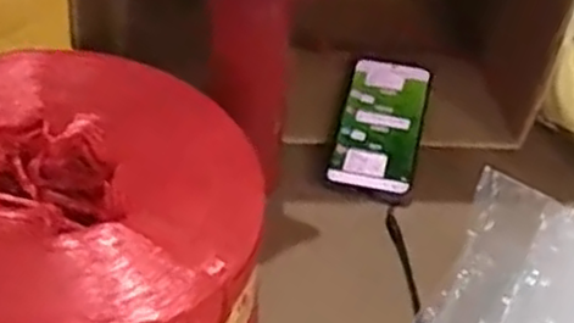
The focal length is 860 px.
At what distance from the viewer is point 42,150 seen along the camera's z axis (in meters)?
0.593

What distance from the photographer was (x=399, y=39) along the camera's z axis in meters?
1.128

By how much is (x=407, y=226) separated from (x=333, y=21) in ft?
1.539

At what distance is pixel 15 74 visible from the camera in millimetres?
629

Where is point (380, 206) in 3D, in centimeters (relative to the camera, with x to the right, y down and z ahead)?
(8.0, 3.8, 72.8)

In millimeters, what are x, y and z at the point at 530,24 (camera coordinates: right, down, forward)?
(228, -127, 793)

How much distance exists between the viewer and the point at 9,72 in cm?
63.1

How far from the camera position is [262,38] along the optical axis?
62.9 centimetres

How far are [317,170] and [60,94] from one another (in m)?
0.248

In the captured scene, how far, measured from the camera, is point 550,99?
775mm

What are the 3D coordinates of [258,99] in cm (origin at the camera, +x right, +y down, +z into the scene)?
(-2.1, -4.8, 65.5)

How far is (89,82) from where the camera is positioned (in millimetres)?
630

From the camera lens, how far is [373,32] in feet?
3.704

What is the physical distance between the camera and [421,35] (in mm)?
1106
